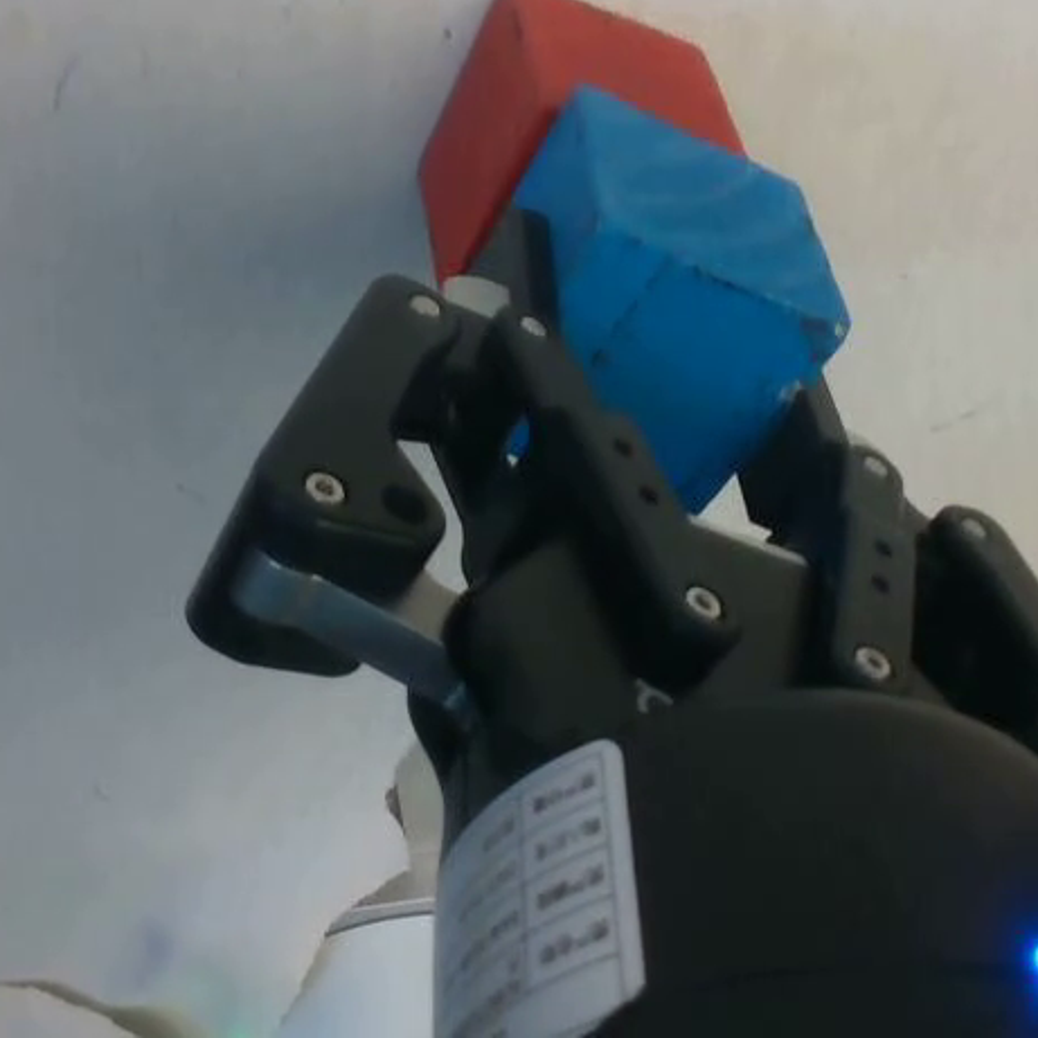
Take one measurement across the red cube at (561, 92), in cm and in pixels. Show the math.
Physical size ~ 6.1 cm
Edge pixels: (425, 149), (685, 41)
Size in the image = sqrt((685 - 425)**2 + (149 - 41)**2) = 282 px
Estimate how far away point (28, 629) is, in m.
0.425
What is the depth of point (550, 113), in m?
0.253
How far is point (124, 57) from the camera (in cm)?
28.9
